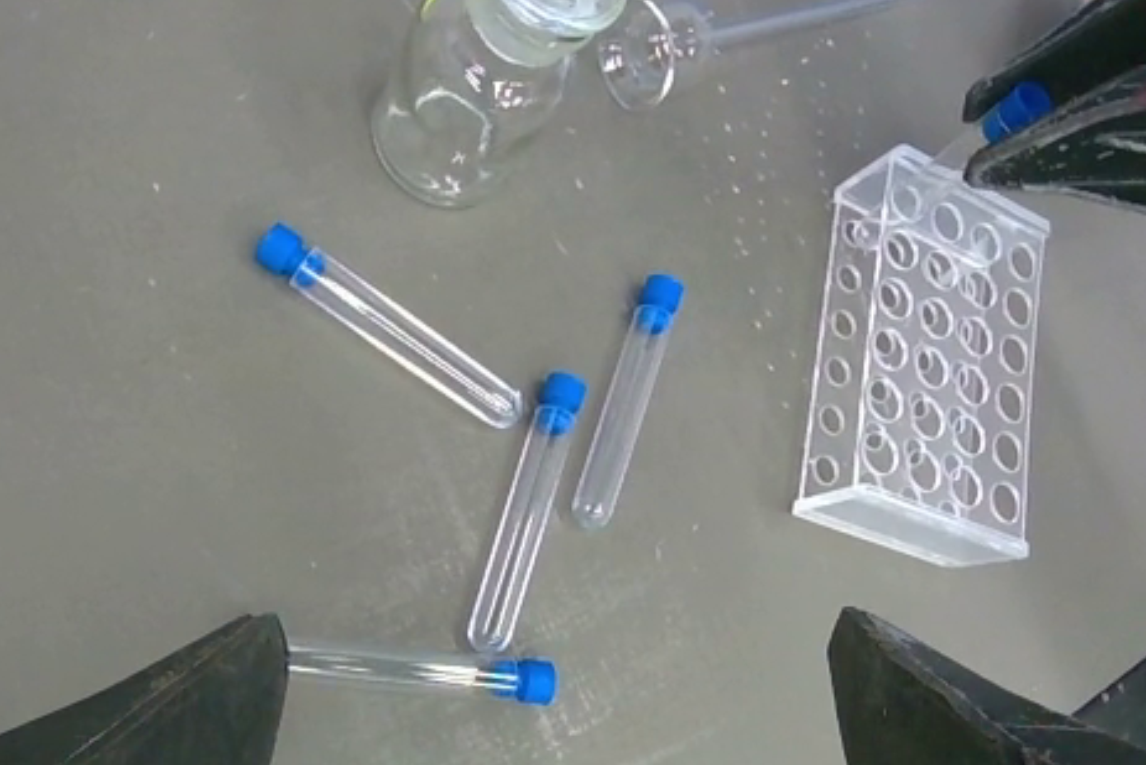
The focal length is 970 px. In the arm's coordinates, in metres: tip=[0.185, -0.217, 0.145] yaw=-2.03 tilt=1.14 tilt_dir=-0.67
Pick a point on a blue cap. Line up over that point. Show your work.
Blue cap: pixel (1025, 102)
Where the gripper would land: (358, 681)
Offset right in the picture ≈ 0.172 m
Offset up in the picture ≈ 0.169 m
Picture right, in the arm's axes = (cos(yaw), sin(yaw)) = (cos(-2.03), sin(-2.03)) = (-0.443, -0.896)
Picture up, in the arm's axes = (-sin(yaw), cos(yaw)) = (0.896, -0.443)
Move = offset right × picture right + offset up × picture up = 0.172 × (-0.443, -0.896) + 0.169 × (0.896, -0.443) = (0.075, -0.229) m
New position = tip + move = (0.185, -0.217) + (0.075, -0.229) = (0.260, -0.446) m
Length of the move = √(0.075² + (-0.229)²) = 0.241 m
Lined up before moving (within 0.02 m)? 0.241 ≥ 0.02, so no
